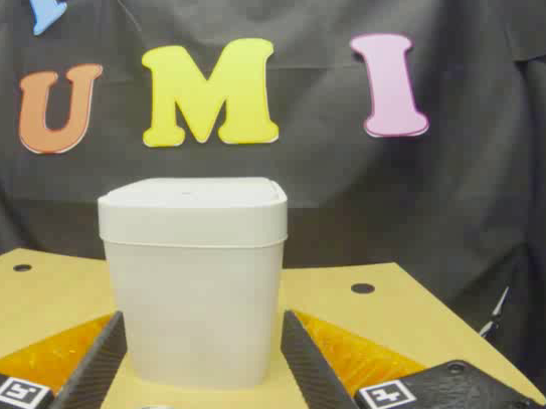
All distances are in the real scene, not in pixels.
Q: Kindly provide the distance between point (145, 36) and point (449, 268). Answer in a sentence.
A: The vector from point (145, 36) to point (449, 268) has a length of 45.1 inches.
Q: Where in the image can you see a white desktop bin?
A: (194, 309)
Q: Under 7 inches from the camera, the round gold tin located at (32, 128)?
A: I can't see the round gold tin here.
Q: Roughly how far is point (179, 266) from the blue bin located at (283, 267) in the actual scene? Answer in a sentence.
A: I can't answer that: there isn't a blue bin in the photo.
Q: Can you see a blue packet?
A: No
Q: Can you tell how far point (273, 91) is from the camera? Answer in a sentence.
A: From the look of it, point (273, 91) is 29.8 inches from the camera.
